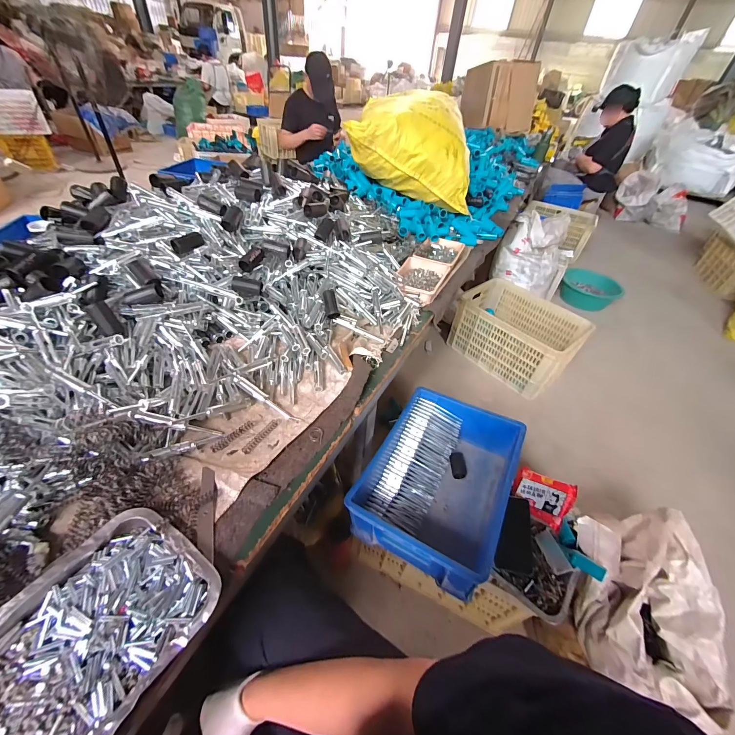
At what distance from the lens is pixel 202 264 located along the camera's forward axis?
74.3cm

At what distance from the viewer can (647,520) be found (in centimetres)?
79.4

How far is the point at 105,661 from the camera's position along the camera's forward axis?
0.331 m

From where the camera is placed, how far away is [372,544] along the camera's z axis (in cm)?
74.5

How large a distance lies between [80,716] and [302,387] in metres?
0.478

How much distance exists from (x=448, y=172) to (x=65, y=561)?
151.7cm

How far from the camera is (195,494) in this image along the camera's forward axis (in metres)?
0.473

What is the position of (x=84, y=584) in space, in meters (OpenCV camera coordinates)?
(-0.332, 0.255, 0.372)

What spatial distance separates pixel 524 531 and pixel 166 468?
2.525 ft

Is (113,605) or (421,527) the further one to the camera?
(421,527)

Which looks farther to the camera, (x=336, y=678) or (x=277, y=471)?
(x=277, y=471)

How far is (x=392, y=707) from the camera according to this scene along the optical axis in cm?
34.3

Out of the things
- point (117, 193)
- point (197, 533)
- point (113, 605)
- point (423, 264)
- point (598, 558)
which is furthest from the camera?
point (423, 264)

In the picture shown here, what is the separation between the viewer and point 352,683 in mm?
382

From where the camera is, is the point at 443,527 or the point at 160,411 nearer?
the point at 160,411

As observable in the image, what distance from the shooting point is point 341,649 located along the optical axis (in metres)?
0.494

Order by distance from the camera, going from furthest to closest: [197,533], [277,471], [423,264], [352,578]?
[423,264] > [352,578] > [277,471] > [197,533]

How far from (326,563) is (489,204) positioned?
165.6 centimetres

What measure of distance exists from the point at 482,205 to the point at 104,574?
177.5cm

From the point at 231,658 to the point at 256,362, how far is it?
19.22 inches

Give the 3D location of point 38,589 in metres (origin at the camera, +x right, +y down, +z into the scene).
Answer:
(-0.375, 0.253, 0.361)

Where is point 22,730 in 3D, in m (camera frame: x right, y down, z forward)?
(-0.326, 0.342, 0.299)

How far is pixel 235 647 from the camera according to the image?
0.494m
